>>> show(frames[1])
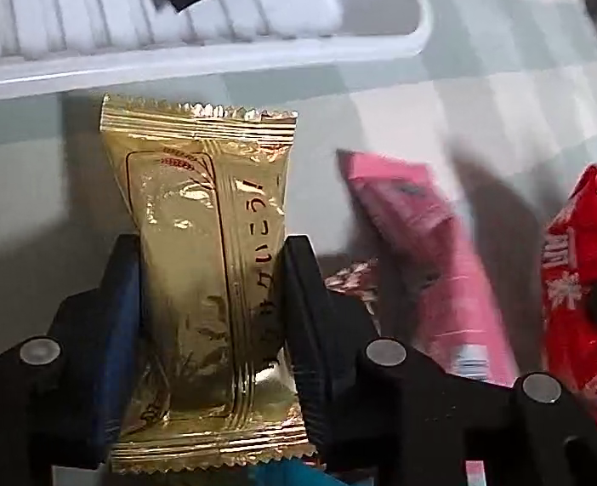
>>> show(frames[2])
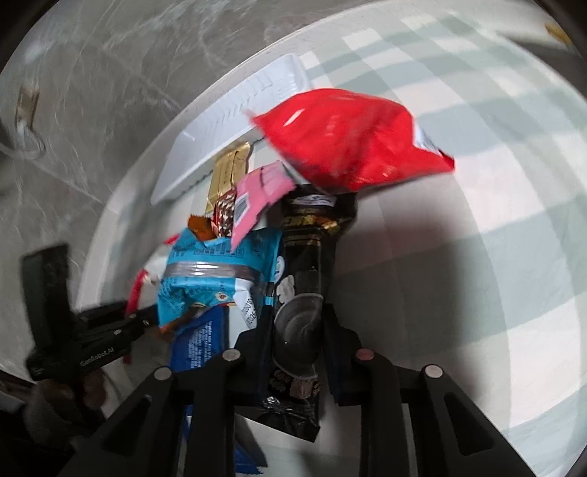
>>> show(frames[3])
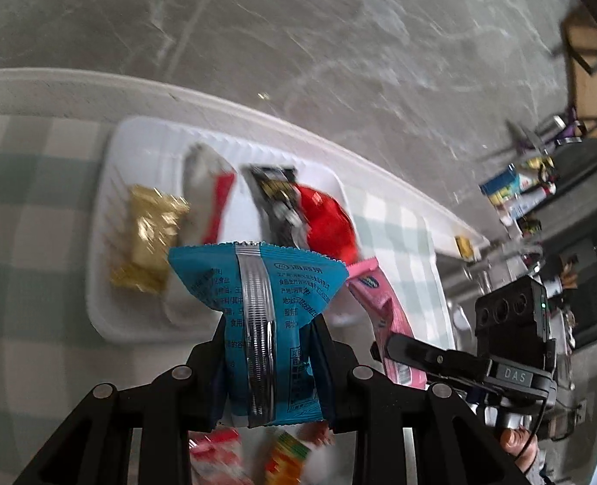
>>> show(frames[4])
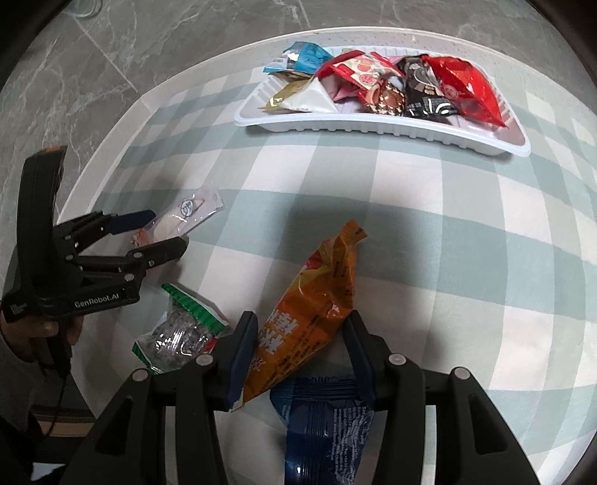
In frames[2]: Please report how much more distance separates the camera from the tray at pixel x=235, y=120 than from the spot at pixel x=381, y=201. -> 18.1 cm, approximately.
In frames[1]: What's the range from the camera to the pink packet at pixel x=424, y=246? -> 17.5 cm.
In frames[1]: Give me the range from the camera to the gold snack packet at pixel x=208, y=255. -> I'd say 11.0 cm.
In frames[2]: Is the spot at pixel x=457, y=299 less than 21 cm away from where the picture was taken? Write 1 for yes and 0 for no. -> 1
